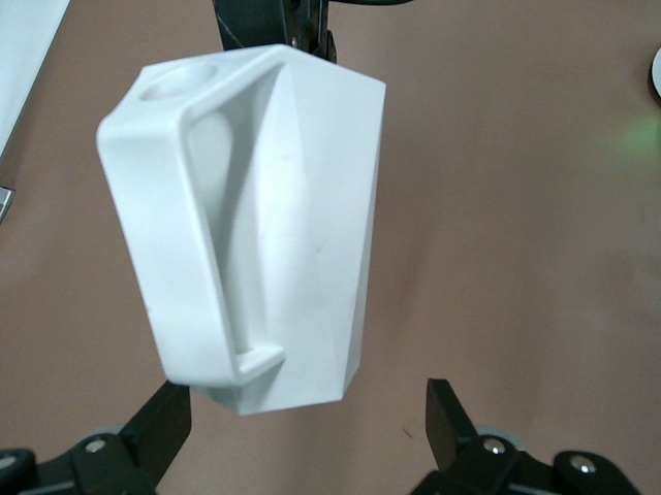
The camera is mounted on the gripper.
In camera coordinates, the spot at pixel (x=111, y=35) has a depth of 61.0 cm.
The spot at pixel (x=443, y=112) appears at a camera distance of 60.8 cm.
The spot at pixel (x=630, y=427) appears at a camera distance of 56.7 cm.
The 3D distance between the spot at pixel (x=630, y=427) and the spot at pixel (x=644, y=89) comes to 51.3 cm.
